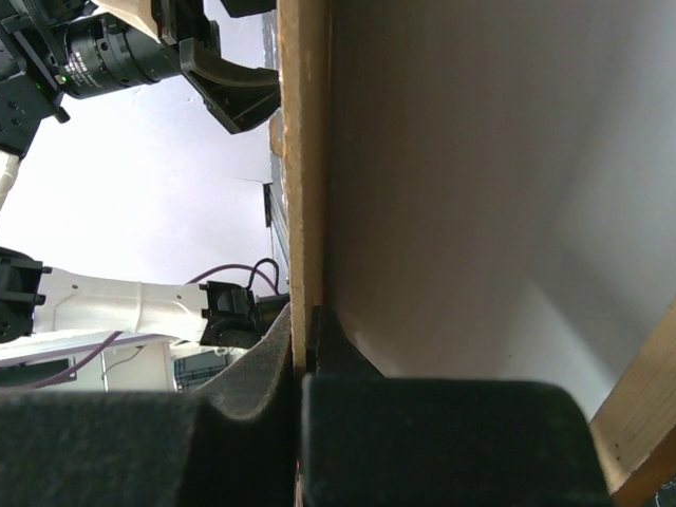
Quick one: depth of the point at <550, 85>? In centimetres, please. Just the number.
14.4

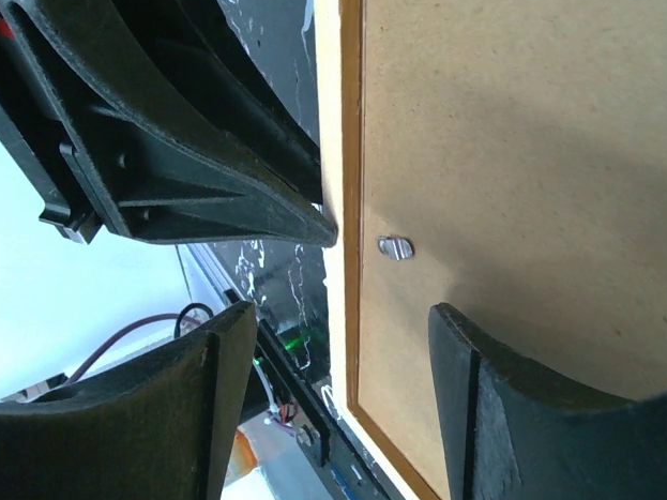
Quick one: depth of the point at <476, 427>? In centimetres, please. Just the number.
8.5

